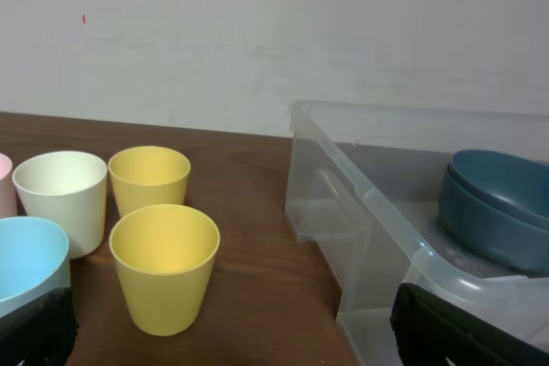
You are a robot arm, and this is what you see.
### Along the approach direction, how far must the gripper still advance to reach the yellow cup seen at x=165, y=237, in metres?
approximately 0.155 m

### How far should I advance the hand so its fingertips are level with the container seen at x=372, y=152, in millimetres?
approximately 315 mm

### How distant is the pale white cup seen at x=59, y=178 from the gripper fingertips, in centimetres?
approximately 28.5 cm

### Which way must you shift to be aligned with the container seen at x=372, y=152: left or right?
right

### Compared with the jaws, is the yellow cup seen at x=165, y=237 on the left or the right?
left

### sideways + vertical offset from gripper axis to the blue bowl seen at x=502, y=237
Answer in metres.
0.283 m right / 0.125 m down

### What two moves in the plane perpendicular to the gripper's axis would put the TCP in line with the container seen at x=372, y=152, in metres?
0.178 m right / 0.071 m down

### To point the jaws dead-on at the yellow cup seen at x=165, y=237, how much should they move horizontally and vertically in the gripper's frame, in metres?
0.051 m left / 0.086 m down

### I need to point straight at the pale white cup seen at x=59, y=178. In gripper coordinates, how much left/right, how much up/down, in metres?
0.164 m left / 0.065 m down

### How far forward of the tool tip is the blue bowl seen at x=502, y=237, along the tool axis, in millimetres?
approximately 211 mm

